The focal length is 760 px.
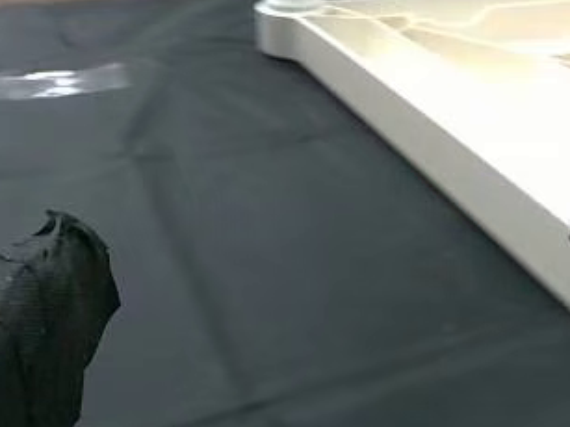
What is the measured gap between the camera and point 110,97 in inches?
18.82

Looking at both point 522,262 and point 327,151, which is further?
point 327,151

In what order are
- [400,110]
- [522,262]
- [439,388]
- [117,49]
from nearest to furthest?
[439,388], [522,262], [400,110], [117,49]

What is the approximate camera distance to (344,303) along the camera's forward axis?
0.30m

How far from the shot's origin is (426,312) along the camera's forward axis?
11.65 inches

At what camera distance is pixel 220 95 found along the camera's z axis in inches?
19.00

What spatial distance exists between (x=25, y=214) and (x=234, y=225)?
3.83 inches

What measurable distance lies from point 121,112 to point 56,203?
111 mm

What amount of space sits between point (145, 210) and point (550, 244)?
0.18 metres

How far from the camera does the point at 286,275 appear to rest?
1.033 feet

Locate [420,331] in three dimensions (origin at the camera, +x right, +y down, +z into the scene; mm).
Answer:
(51, 44, 286)

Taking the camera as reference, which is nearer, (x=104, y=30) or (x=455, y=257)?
(x=455, y=257)

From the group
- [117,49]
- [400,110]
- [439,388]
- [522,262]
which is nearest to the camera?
[439,388]

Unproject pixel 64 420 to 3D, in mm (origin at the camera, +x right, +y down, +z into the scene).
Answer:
(-26, 24, 89)

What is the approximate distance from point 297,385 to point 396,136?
0.646 ft

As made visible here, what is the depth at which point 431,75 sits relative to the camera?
467mm

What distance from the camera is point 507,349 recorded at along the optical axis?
0.910 feet

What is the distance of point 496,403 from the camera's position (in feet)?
0.83

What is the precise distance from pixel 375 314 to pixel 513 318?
5.3 centimetres

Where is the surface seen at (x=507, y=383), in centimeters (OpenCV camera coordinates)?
(7.7, 5.8, 26.3)

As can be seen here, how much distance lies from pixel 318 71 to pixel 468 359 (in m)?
0.29

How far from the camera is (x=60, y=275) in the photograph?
0.290 feet

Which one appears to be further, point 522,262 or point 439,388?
point 522,262
